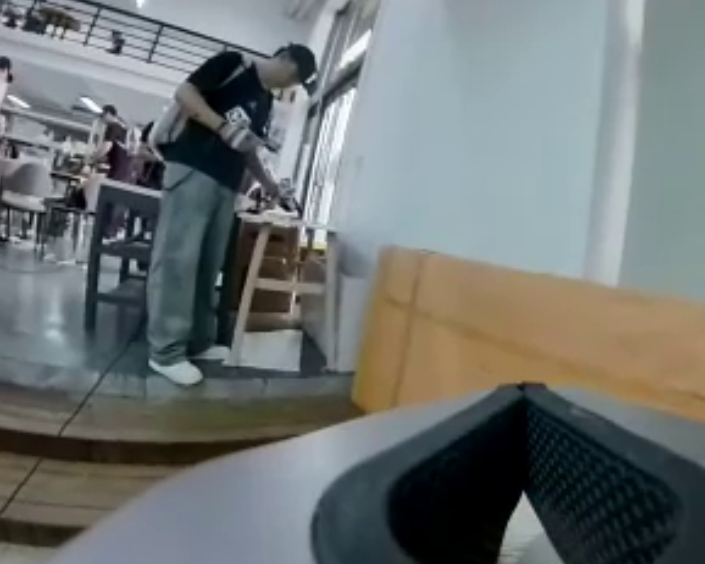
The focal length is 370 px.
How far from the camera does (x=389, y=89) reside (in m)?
2.25

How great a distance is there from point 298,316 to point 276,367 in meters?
1.06

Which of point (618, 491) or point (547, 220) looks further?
point (547, 220)

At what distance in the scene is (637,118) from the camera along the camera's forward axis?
0.80m

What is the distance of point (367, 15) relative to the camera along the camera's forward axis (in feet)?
14.44

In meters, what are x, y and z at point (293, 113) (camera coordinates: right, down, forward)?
(-1.081, -2.655, 5.919)

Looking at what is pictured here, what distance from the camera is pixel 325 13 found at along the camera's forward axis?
5.51m

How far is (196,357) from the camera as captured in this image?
193.4 centimetres

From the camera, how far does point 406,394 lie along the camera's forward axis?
1547 millimetres

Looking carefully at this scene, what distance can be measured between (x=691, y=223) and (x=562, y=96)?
0.58 m

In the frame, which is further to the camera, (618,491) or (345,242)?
(345,242)

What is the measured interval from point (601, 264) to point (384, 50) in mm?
2358

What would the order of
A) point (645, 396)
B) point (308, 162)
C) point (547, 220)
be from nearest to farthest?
point (645, 396) → point (547, 220) → point (308, 162)

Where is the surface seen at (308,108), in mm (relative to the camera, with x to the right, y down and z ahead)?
(-827, -2667, 5716)

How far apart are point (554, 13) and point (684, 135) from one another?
0.69 m

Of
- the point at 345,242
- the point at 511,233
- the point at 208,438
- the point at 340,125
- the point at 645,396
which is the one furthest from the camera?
the point at 340,125

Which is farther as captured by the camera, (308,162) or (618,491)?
(308,162)

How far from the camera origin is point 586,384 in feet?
2.63

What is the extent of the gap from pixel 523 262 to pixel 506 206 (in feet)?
0.72

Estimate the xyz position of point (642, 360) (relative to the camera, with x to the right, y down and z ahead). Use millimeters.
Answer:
(622, 210, 659)

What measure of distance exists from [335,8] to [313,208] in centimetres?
357.5

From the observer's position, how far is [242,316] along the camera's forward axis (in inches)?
75.79

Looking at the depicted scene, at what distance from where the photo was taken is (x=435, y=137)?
5.381 feet
